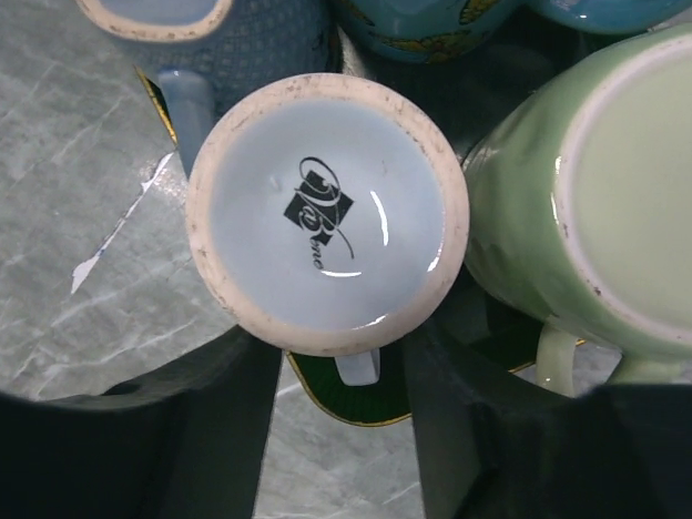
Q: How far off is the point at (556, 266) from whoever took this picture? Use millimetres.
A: 103
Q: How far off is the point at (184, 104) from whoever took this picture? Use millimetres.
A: 127
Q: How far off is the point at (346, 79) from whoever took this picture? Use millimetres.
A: 95
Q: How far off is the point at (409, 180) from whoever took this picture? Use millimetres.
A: 99
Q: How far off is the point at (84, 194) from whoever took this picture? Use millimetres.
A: 209
